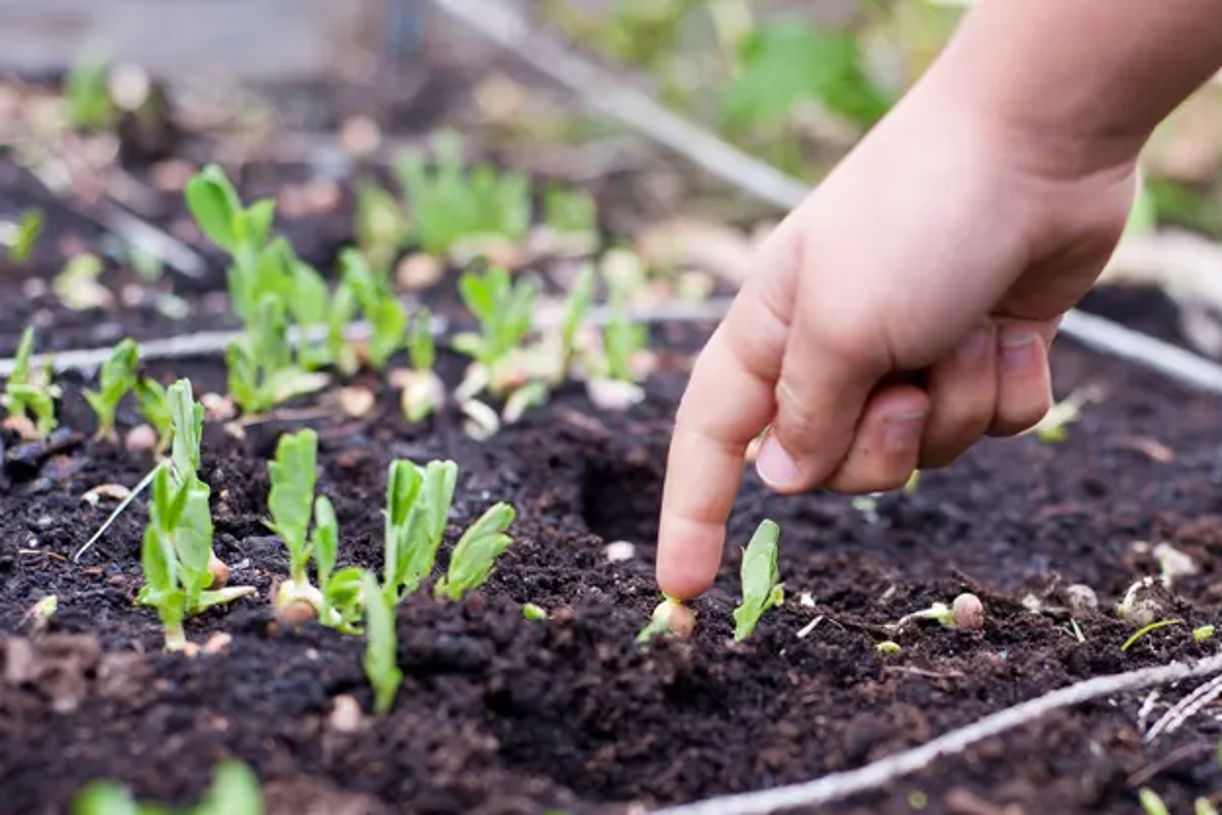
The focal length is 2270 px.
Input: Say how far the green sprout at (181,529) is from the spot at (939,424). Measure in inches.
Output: 6.2 inches.
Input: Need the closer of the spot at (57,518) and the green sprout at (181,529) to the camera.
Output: The green sprout at (181,529).
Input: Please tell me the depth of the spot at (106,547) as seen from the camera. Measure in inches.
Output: 20.5 inches.
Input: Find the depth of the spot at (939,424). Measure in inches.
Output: 18.7 inches.
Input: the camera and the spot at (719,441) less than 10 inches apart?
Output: No.
